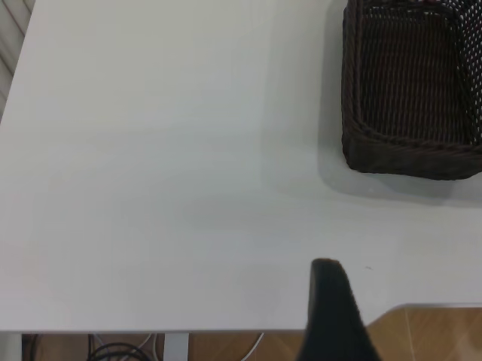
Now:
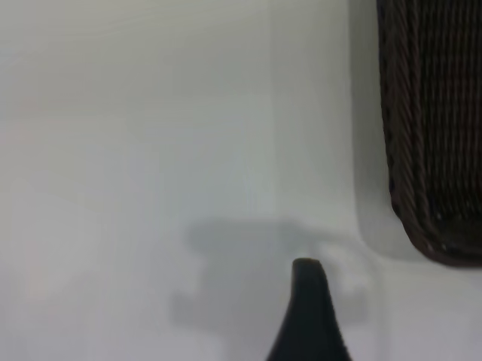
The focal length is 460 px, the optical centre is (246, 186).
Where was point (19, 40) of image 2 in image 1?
[92, 26]
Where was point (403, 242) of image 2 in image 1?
[350, 182]
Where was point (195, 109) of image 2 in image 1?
[209, 81]
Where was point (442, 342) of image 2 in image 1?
[375, 255]
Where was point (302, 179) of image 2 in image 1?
[280, 133]
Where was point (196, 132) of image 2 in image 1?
[207, 95]
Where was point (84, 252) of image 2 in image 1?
[107, 162]
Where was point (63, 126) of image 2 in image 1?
[111, 80]
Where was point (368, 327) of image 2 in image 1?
[319, 238]
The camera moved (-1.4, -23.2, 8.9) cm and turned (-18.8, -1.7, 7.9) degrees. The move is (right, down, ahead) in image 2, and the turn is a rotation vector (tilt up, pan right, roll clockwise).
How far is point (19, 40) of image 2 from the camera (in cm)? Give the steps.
Same point in image 1: (92, 26)
Lens distortion: small
With the camera's turn undone = (92, 26) rotated by (18.8, 1.7, -7.9) degrees = (44, -141)
Shift in y = -141 − 40 = -181 px
Pixels from centre = -141 − 186 = -327 px
Depth = (focal length × move down − pixels from centre × move ahead) ÷ shift = (460 × (-23.2) − (-327) × 8.9) ÷ (-181) = (-10672 − (-2910.3)) ÷ (-181) = -7761.7 ÷ (-181) = 42.9 cm
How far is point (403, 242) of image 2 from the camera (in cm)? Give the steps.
Same point in image 1: (350, 182)
Lens distortion: small
With the camera's turn undone = (350, 182) rotated by (18.8, 1.7, -7.9) degrees = (359, 8)
Shift in y = 8 − 242 = -234 px
Pixels from centre = 8 − 186 = -178 px
Depth = (focal length × move down − pixels from centre × move ahead) ÷ shift = (460 × (-23.2) − (-178) × 8.9) ÷ (-234) = (-10672 − (-1584.2)) ÷ (-234) = -9087.8 ÷ (-234) = 38.8 cm
